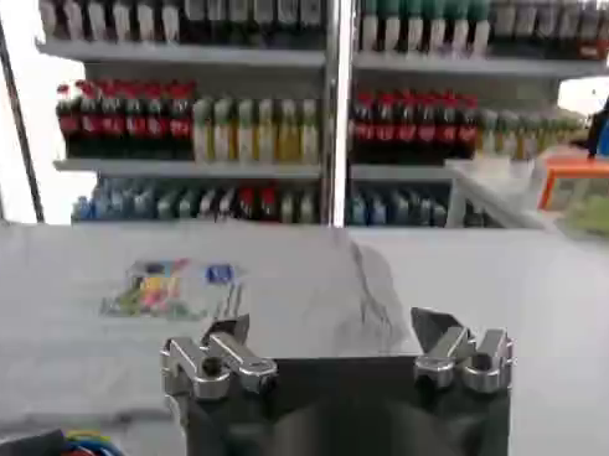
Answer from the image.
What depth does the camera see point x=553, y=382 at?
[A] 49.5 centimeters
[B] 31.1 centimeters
[B]
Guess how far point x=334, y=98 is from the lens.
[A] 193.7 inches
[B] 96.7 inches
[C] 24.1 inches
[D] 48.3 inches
[D]
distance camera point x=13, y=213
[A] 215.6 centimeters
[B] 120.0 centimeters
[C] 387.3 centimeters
[A]
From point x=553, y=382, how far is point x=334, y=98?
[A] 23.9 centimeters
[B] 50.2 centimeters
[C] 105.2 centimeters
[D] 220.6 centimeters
[C]
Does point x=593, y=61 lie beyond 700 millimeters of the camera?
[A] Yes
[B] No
[A]
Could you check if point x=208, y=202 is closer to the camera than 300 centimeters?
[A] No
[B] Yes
[B]
